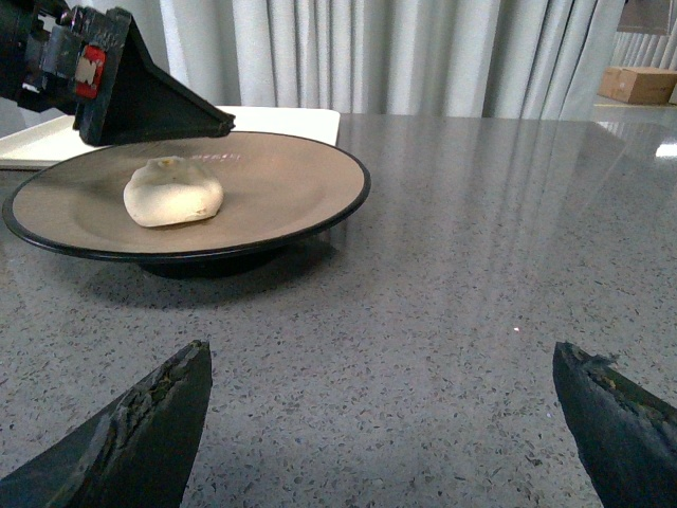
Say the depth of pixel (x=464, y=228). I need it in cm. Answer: 33.1 cm
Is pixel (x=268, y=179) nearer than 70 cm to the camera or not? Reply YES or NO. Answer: YES
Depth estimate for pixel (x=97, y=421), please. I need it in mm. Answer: 71 mm
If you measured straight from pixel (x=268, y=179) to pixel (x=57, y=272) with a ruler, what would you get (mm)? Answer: 161 mm
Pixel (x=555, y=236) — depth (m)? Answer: 0.320 m
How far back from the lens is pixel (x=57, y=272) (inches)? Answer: 10.5 in
